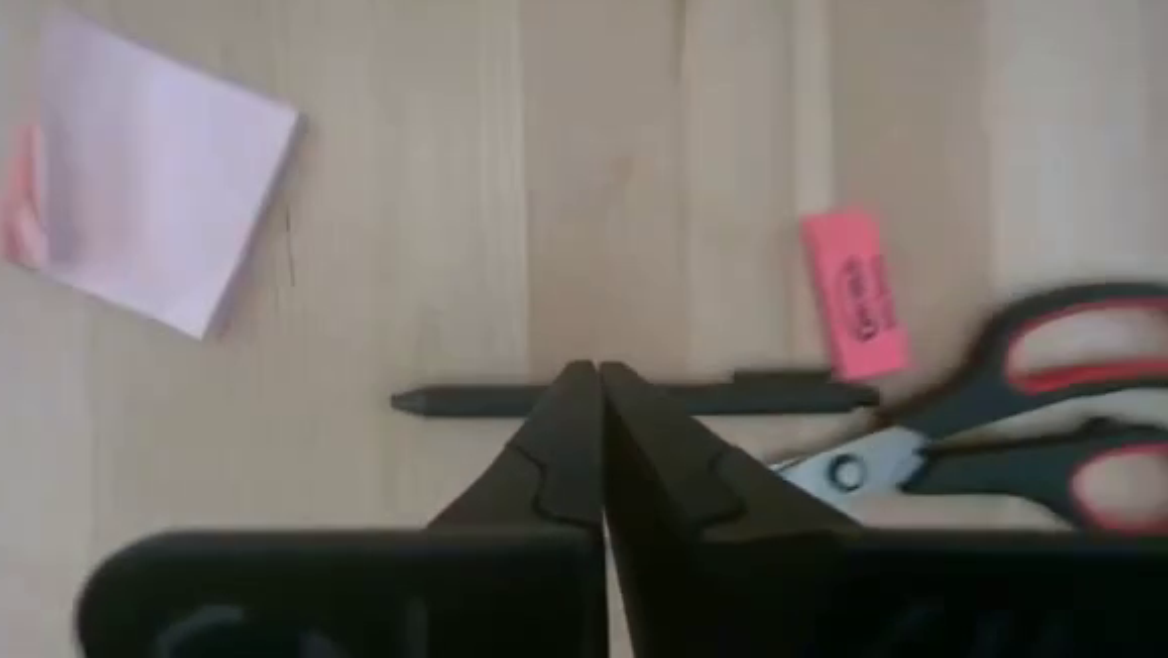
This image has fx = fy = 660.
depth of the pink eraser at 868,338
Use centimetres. 19.3 cm
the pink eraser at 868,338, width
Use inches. 0.8 in
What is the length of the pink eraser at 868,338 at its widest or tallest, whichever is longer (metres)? 0.050 m
